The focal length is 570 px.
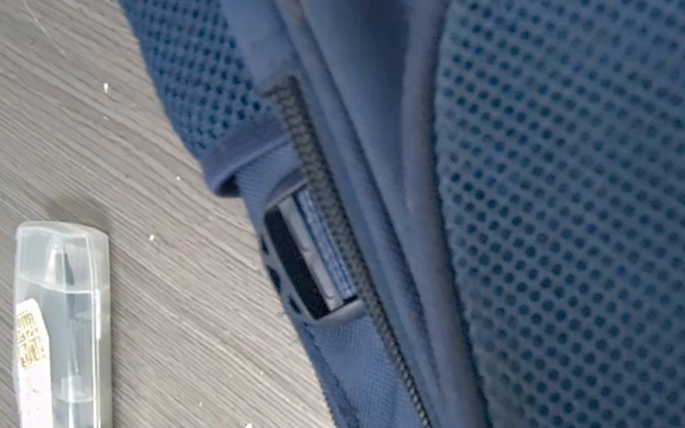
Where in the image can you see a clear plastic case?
[64,387]

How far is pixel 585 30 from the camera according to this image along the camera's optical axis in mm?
60

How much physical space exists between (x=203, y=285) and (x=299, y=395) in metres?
0.056

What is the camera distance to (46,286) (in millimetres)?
256

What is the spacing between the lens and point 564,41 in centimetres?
6.0

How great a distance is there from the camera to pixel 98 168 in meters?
0.261

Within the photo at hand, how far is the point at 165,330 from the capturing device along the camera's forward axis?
0.804ft

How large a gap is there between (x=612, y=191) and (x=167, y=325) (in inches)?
8.46

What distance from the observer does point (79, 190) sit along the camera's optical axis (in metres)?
0.269

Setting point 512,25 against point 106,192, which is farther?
point 106,192

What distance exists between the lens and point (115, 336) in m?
0.263

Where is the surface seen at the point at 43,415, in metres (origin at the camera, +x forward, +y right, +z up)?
(0.263, -0.125, -0.083)

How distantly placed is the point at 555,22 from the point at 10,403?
0.334m

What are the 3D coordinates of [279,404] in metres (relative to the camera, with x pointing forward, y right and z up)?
(0.214, -0.022, -0.068)

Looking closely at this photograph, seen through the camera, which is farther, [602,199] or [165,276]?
[165,276]

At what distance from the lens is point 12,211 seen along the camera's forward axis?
29.7 cm

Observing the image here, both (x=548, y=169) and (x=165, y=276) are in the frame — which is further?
(x=165, y=276)
